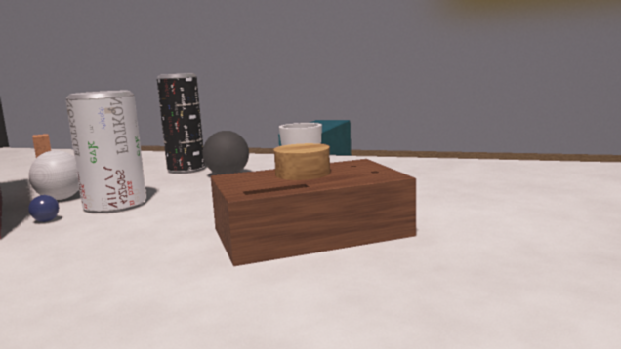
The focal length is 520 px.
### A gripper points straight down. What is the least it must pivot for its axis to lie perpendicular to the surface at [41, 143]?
About 90°.

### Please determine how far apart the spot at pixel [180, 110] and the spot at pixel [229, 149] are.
About 10 cm.

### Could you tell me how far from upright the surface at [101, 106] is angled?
About 0°.

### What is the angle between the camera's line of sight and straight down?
About 77°.

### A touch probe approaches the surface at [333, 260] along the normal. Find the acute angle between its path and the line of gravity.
About 0°.

